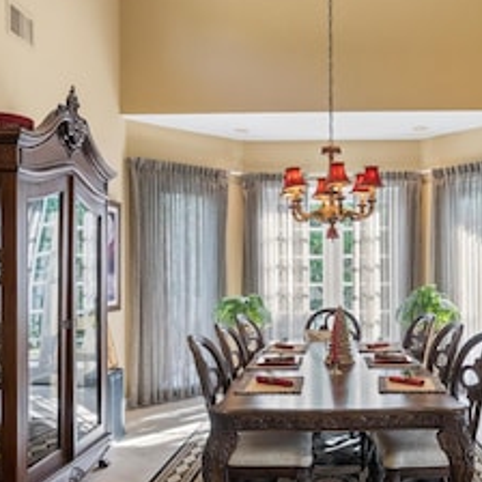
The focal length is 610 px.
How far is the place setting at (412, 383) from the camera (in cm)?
290.8
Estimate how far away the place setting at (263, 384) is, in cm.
293.8
